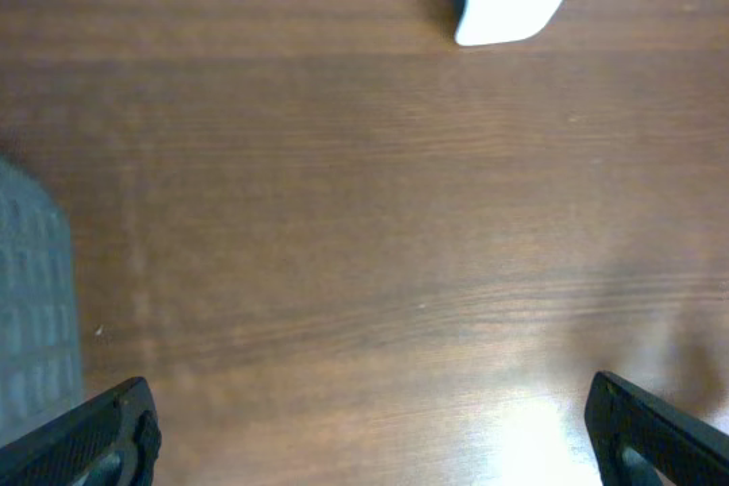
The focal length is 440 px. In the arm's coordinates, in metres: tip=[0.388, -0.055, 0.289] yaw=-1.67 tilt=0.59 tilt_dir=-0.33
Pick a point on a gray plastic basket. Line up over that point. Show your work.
Gray plastic basket: at (11, 359)
Going straight down, the gripper lands at: (322, 320)
Offset right in the picture ≈ -0.182 m
Offset up in the picture ≈ -0.016 m
Picture right, in the arm's axes = (cos(yaw), sin(yaw)) = (cos(-1.67), sin(-1.67)) = (-0.099, -0.995)
Picture up, in the arm's axes = (-sin(yaw), cos(yaw)) = (0.995, -0.099)
Move = offset right × picture right + offset up × picture up = -0.182 × (-0.099, -0.995) + (-0.016) × (0.995, -0.099) = (0.002, 0.183) m
Target = tip + move = (0.388, -0.055) + (0.002, 0.183) = (0.390, 0.128) m
Length of the move = √(0.002² + 0.183²) = 0.183 m
Lined up to begin with (within 0.02 m)? 0.183 ≥ 0.02, so no
